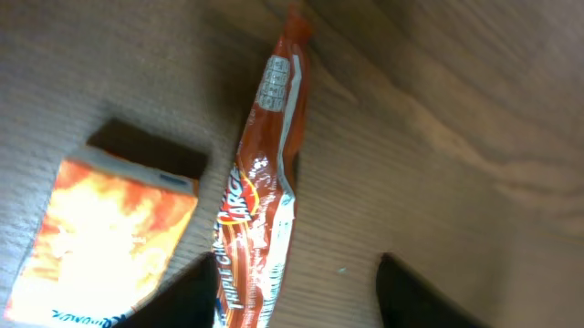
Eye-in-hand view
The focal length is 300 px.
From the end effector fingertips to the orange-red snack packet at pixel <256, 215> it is 3.4cm.
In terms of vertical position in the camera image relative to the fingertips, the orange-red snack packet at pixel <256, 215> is further up.
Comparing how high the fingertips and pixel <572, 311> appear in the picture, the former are higher.
